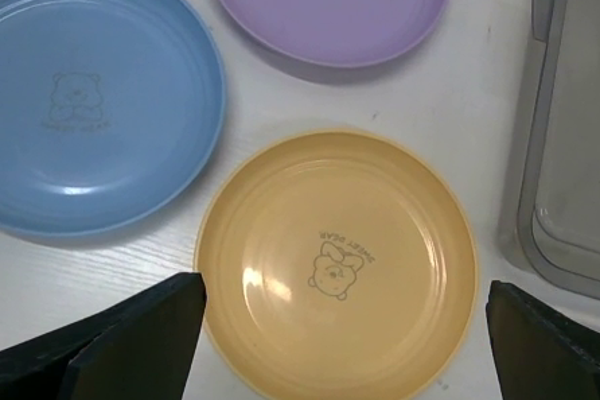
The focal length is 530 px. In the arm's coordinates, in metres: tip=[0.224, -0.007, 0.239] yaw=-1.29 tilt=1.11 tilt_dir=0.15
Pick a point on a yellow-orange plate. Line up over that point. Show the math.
Yellow-orange plate: at (338, 257)
Where the gripper would land: (274, 321)
Gap right in the picture ≈ 0.044 m
Gap up in the picture ≈ 0.045 m
Picture right, in the arm's axes = (cos(yaw), sin(yaw)) = (cos(-1.29), sin(-1.29)) = (0.277, -0.961)
Picture up, in the arm's axes = (-sin(yaw), cos(yaw)) = (0.961, 0.277)
Move = gap right × picture right + gap up × picture up = 0.044 × (0.277, -0.961) + 0.045 × (0.961, 0.277) = (0.055, -0.030) m
New position = tip + move = (0.224, -0.007) + (0.055, -0.030) = (0.279, -0.037) m
Distance to move = √(0.055² + (-0.030)²) = 0.063 m
Lined up before the move (within 0.02 m)? 0.063 ≥ 0.02, so no
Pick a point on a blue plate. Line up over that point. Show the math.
Blue plate: at (81, 84)
Where the gripper would land: (274, 321)
Gap right in the picture ≈ -0.138 m
Gap up in the picture ≈ 0.159 m
Picture right, in the arm's axes = (cos(yaw), sin(yaw)) = (cos(-1.29), sin(-1.29)) = (0.277, -0.961)
Picture up, in the arm's axes = (-sin(yaw), cos(yaw)) = (0.961, 0.277)
Move = gap right × picture right + gap up × picture up = -0.138 × (0.277, -0.961) + 0.159 × (0.961, 0.277) = (0.115, 0.177) m
New position = tip + move = (0.224, -0.007) + (0.115, 0.177) = (0.339, 0.170) m
Distance to move = √(0.115² + 0.177²) = 0.211 m
Lined up before the move (within 0.02 m)? 0.211 ≥ 0.02, so no
